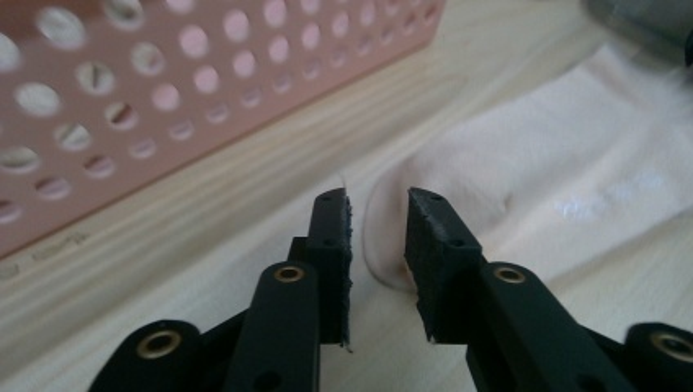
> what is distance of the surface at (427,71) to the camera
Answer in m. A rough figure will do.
That's 0.19 metres.
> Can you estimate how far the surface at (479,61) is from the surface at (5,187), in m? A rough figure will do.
Just about 0.21 metres.
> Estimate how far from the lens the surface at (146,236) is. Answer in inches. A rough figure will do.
Depth: 5 inches.
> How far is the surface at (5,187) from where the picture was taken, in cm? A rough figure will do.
The camera is 11 centimetres from the surface at (5,187).
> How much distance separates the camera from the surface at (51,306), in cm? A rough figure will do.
12 centimetres, roughly.
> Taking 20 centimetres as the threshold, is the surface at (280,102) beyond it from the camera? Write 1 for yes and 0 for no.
0
